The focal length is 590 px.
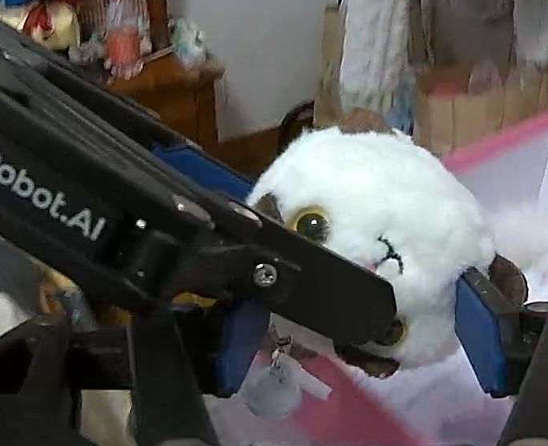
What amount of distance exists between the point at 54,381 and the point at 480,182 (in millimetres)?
386

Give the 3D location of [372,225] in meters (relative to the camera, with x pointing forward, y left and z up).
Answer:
(0.146, -0.024, -0.001)

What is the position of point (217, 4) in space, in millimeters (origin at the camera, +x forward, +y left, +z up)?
(1468, 155, 556)

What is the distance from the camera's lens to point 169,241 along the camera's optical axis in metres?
0.095

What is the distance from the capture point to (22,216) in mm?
87

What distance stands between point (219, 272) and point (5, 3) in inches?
46.08

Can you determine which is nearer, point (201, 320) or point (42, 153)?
point (42, 153)

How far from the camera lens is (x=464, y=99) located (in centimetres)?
111.0

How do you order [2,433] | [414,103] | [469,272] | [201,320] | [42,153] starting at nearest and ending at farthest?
[2,433] < [42,153] < [201,320] < [469,272] < [414,103]

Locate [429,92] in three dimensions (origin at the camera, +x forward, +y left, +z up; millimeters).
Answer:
(1274, -342, 287)

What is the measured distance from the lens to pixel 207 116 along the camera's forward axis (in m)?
1.199

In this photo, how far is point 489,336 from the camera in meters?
0.110

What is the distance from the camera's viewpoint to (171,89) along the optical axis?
3.687ft

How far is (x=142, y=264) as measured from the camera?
9.4 centimetres

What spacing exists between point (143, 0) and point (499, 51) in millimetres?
922

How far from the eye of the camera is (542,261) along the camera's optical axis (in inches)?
15.87

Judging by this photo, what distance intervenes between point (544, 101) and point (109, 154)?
124.3 centimetres

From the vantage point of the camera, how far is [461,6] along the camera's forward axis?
4.647ft

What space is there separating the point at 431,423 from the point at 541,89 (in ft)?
3.307

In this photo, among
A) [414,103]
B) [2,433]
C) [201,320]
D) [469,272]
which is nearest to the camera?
[2,433]

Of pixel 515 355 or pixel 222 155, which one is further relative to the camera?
pixel 222 155
